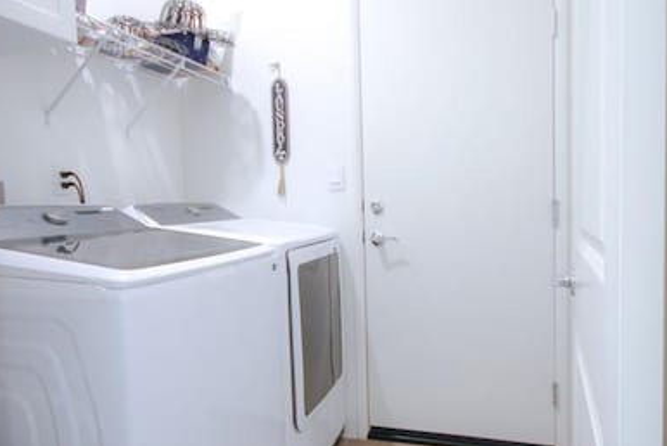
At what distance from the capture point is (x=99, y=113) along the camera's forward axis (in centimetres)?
209

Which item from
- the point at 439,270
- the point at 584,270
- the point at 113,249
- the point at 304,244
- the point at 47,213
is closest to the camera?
the point at 584,270

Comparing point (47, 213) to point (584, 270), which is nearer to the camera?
point (584, 270)

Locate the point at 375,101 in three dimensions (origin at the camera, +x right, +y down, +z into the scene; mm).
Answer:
(214, -598, 2213)

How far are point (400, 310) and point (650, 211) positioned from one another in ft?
6.25

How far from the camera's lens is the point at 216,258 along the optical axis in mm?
1206

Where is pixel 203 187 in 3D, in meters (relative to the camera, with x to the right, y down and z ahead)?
(-0.73, -0.20, 2.58)

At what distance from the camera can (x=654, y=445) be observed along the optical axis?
1.21 ft

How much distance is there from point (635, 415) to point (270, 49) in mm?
2353

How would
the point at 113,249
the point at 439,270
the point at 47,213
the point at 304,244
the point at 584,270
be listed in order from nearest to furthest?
the point at 584,270, the point at 113,249, the point at 47,213, the point at 304,244, the point at 439,270

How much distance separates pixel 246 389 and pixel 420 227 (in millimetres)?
1212

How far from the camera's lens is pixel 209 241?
1.49m

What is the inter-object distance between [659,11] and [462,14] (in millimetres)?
1904

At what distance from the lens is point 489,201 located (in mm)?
2057

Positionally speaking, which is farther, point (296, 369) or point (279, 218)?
point (279, 218)

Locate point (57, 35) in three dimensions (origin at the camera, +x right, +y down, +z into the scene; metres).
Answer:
(-0.83, -0.57, 1.42)

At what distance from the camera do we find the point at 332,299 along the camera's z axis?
2.08 m

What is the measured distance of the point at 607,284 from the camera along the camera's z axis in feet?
1.47

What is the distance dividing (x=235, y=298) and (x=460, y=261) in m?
1.24

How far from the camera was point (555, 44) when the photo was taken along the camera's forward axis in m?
1.92

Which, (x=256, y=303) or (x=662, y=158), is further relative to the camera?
(x=256, y=303)

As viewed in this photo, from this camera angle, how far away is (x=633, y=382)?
0.37 metres

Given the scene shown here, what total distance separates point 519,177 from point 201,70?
159cm
